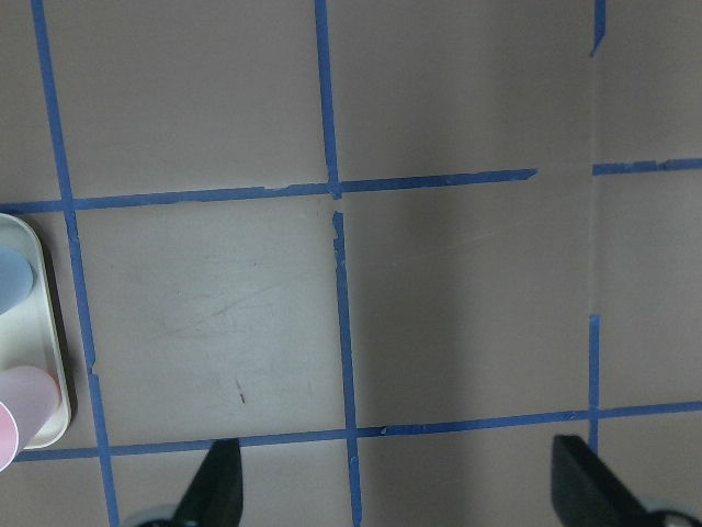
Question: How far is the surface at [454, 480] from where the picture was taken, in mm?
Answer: 513 mm.

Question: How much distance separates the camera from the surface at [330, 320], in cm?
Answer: 48.2 cm.

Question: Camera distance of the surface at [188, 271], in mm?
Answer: 471 mm.

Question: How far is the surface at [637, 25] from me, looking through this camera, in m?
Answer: 0.449 m.

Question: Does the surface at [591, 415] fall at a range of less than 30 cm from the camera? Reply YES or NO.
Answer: NO.

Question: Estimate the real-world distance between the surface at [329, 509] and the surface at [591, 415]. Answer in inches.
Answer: 11.0 in.

